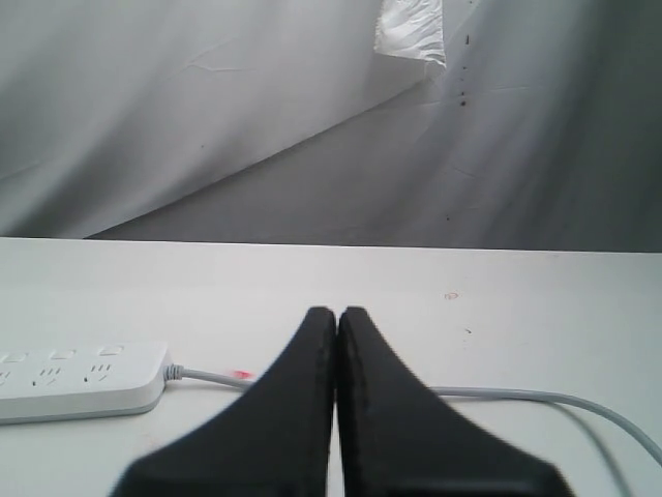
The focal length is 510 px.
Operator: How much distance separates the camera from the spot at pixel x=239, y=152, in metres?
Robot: Looking through the camera, the spot at pixel x=239, y=152 is about 1.026 m away.
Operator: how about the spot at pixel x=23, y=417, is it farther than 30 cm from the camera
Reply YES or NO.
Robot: YES.
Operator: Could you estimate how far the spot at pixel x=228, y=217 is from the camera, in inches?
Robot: The spot at pixel x=228, y=217 sits 42.7 in from the camera.
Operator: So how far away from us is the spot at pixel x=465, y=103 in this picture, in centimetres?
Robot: The depth of the spot at pixel x=465, y=103 is 97.6 cm.
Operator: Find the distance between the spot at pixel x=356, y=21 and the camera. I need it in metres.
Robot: The camera sees the spot at pixel x=356, y=21 at a depth of 0.928 m.
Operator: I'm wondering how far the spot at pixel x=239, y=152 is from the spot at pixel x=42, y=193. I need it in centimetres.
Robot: Taking depth into account, the spot at pixel x=42, y=193 and the spot at pixel x=239, y=152 are 41.9 cm apart.
